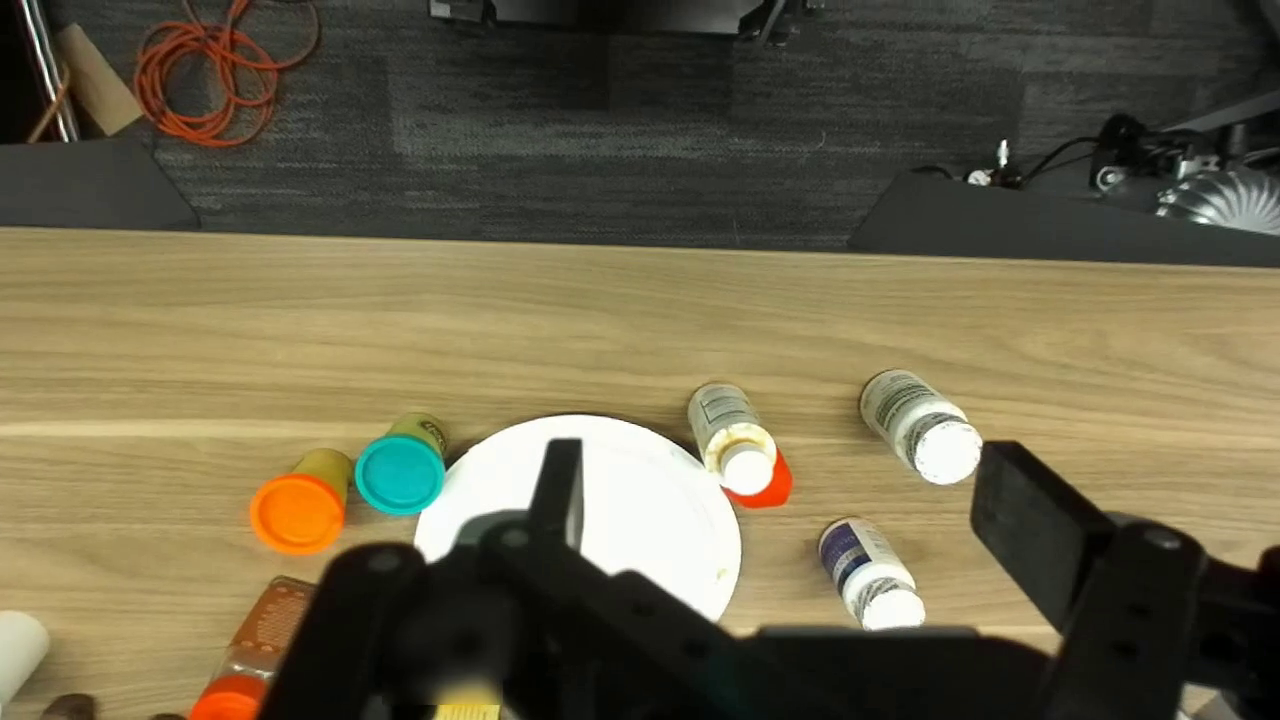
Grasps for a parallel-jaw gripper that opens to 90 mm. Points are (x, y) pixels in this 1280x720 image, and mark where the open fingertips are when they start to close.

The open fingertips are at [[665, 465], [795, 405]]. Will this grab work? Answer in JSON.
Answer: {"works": true}

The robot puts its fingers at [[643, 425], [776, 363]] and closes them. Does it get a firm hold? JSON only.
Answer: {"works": false, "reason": "misses"}

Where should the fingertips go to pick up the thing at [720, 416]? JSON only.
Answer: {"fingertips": [[685, 464], [781, 422]]}

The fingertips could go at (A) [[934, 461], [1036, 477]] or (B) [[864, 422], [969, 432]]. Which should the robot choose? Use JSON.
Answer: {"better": "B", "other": "finger_hits_object"}

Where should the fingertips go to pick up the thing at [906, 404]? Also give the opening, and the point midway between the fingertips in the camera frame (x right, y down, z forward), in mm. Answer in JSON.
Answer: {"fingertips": [[905, 486], [937, 368]], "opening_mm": 78, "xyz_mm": [168, 39, 444]}

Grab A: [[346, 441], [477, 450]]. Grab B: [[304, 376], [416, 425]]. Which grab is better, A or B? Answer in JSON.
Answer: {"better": "A", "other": "finger_hits_object"}

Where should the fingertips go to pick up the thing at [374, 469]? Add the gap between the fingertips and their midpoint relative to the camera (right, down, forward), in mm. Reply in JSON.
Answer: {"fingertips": [[358, 430], [464, 479]], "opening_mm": 71, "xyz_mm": [-144, 56, 457]}

